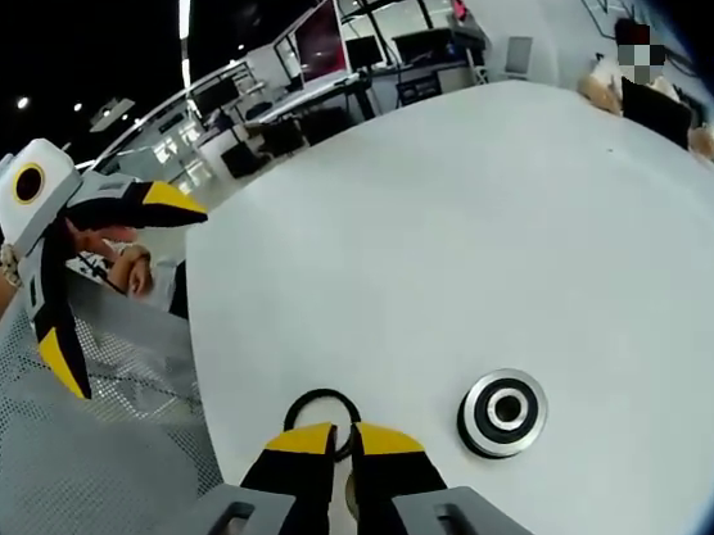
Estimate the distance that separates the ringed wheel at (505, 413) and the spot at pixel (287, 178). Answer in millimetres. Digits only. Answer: 446
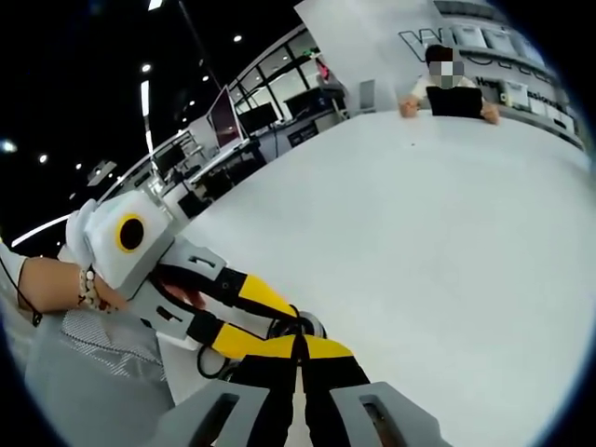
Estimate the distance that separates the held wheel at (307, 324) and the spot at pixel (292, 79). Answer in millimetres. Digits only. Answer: 3880
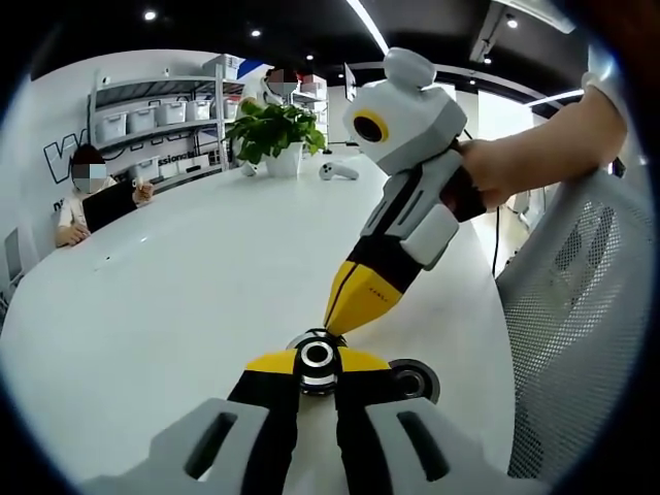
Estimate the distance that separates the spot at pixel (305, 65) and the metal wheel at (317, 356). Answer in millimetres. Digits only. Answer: 5421
